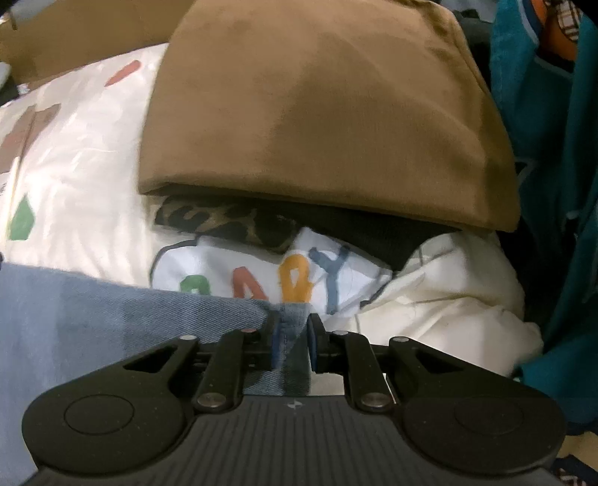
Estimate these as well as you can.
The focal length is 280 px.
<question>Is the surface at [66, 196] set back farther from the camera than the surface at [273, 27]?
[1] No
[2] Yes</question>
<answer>[2]</answer>
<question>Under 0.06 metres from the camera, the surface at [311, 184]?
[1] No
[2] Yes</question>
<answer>[1]</answer>
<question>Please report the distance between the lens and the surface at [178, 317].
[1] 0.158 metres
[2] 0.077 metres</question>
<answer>[1]</answer>
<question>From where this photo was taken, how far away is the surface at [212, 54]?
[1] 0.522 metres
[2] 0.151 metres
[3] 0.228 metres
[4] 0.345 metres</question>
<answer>[2]</answer>
